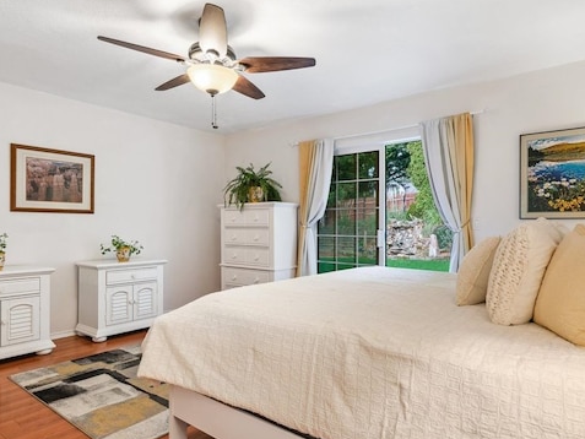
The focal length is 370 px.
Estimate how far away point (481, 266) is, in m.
1.687
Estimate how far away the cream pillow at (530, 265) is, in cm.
134.2
